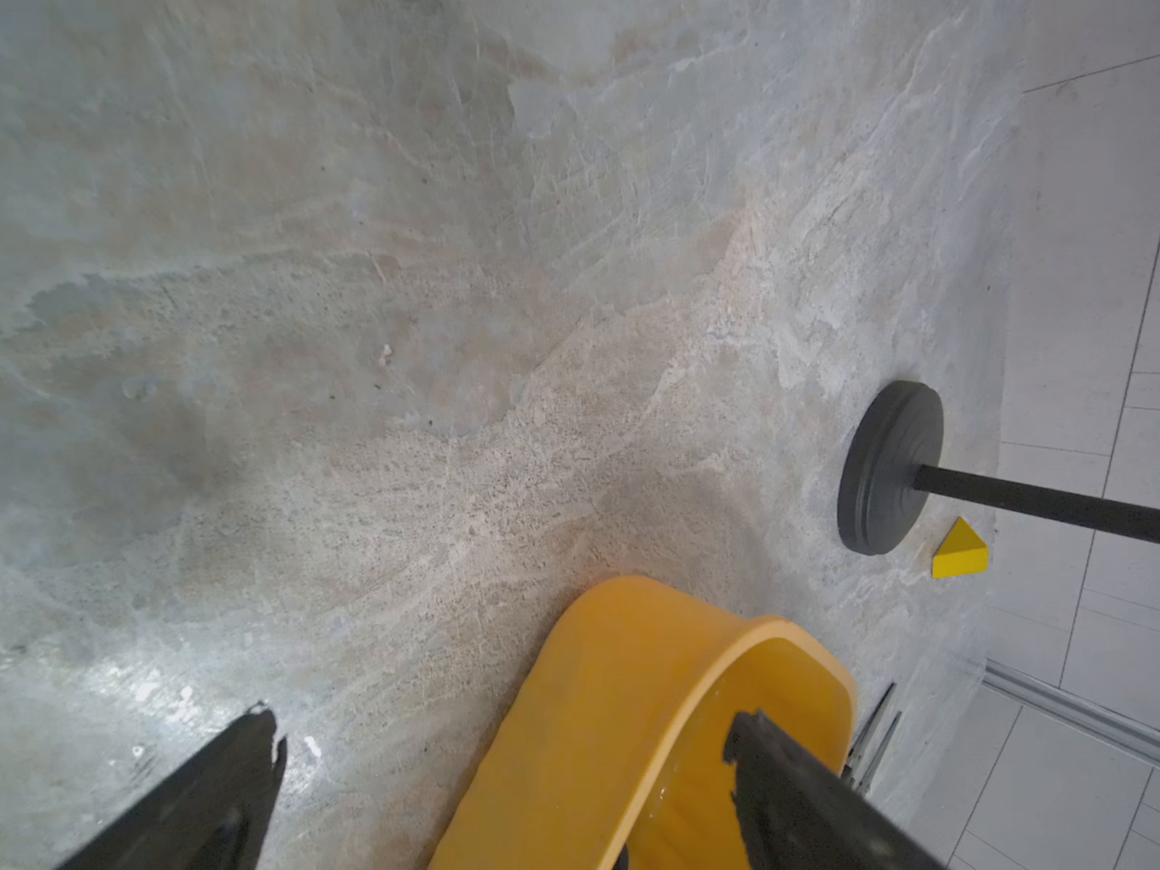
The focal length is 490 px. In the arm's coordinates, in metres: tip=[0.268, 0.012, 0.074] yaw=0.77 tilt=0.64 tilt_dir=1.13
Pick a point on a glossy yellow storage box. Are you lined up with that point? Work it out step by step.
Glossy yellow storage box: pixel (605, 768)
Spot straight below the gripper: (387, 587)
Gap right in the image ≈ 0.047 m
Gap up in the image ≈ -0.049 m
Image right, in the arm's axes = (cos(yaw), sin(yaw)) = (cos(0.77), sin(0.77)) = (0.718, 0.696)
Image up, in the arm's axes = (-sin(yaw), cos(yaw)) = (-0.696, 0.718)
Move = gap right × image right + gap up × image up = 0.047 × (0.718, 0.696) + (-0.049) × (-0.696, 0.718) = (0.068, -0.002) m
Goal = tip + move = (0.268, 0.012) + (0.068, -0.002) = (0.336, 0.010) m
Distance to move = √(0.068² + (-0.002)²) = 0.068 m
Lined up (within 0.02 m)? 0.068 ≥ 0.02, so no
